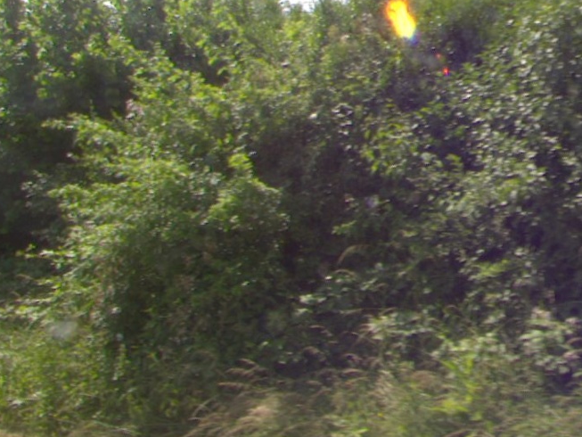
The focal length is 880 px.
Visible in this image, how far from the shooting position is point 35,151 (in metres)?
13.2

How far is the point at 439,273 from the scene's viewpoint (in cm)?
850

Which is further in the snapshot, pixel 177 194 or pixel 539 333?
pixel 177 194

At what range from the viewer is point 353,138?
877 cm

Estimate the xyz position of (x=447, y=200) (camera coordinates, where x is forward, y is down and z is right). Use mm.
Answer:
(7611, -153, 1369)

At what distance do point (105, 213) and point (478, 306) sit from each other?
3.68 meters

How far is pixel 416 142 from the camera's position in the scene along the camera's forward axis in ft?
26.3

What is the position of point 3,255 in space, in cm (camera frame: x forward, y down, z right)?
(1507, 55, -430)

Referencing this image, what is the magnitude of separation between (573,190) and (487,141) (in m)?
0.81

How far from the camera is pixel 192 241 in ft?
27.7

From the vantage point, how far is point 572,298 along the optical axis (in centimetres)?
605

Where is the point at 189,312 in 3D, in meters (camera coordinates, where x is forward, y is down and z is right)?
(7.73, 0.75, -0.80)

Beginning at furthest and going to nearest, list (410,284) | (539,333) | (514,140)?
(410,284) → (514,140) → (539,333)

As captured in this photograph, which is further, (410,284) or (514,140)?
(410,284)

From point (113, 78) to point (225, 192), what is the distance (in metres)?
4.98

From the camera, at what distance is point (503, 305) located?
6.56 meters

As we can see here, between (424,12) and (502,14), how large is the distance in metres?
1.27

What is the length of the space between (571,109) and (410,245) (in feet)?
7.71

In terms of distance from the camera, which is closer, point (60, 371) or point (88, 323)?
point (60, 371)

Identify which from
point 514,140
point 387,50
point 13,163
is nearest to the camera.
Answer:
point 514,140

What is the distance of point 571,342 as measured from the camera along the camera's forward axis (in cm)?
600

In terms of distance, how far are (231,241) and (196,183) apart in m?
0.57

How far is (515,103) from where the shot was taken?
6.81 m
